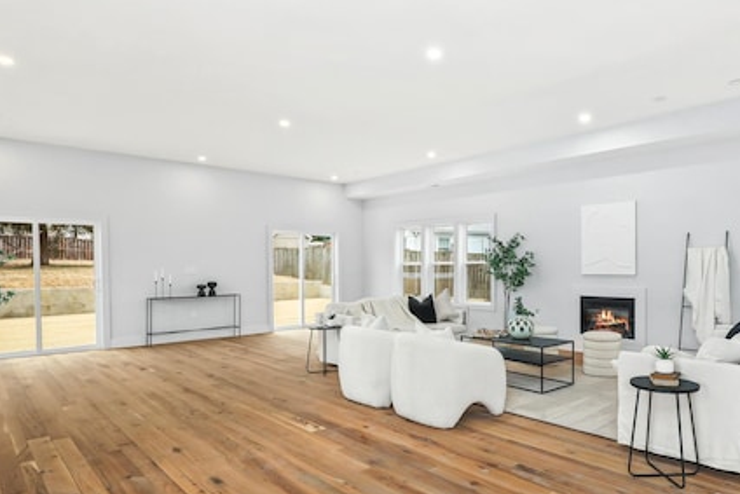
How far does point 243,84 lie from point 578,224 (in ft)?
15.9

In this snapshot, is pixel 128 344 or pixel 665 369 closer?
pixel 665 369

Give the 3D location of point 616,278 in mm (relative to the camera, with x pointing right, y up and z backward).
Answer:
(3453, -438, -6648)

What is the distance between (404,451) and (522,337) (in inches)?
101

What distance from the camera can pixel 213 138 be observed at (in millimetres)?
7417

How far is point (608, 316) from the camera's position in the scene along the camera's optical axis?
262 inches

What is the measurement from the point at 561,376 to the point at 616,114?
312 cm

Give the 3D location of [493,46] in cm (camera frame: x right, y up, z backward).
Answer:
(100, 160, -397)

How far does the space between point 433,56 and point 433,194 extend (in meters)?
5.53

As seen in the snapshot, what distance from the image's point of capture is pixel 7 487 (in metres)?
3.37

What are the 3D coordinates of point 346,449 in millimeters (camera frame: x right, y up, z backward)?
(-148, -1462, -3707)

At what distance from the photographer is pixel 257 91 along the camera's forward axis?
536cm

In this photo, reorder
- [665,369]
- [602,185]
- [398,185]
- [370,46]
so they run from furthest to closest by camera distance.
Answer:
[398,185] > [602,185] > [370,46] > [665,369]

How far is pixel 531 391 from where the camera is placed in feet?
16.4

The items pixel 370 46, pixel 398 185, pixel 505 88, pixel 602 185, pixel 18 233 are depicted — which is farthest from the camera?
pixel 398 185

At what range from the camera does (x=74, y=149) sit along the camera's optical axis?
326 inches

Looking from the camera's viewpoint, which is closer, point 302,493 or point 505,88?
point 302,493

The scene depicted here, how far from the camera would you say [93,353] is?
8034 mm

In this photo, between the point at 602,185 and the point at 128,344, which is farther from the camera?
the point at 128,344

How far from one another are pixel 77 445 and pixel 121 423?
0.53m

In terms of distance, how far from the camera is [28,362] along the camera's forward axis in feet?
24.6

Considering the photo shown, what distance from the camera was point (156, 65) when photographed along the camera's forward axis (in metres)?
4.77

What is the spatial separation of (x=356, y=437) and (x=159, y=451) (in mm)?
1391
